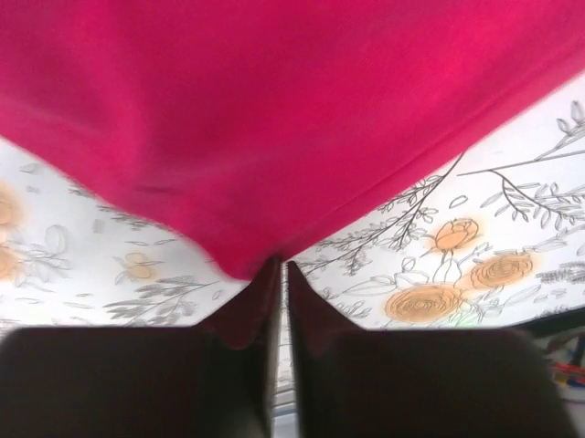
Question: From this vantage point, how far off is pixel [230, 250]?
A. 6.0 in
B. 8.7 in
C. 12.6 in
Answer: A. 6.0 in

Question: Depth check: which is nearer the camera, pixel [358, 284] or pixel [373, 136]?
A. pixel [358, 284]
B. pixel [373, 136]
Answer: B. pixel [373, 136]

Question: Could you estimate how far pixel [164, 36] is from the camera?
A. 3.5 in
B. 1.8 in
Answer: A. 3.5 in

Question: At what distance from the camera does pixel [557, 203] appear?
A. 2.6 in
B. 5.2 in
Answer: B. 5.2 in

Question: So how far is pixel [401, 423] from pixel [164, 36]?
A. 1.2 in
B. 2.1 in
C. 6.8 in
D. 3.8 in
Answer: D. 3.8 in

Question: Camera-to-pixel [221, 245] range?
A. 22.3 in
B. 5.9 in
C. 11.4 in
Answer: B. 5.9 in

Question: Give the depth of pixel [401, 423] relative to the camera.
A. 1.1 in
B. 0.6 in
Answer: A. 1.1 in

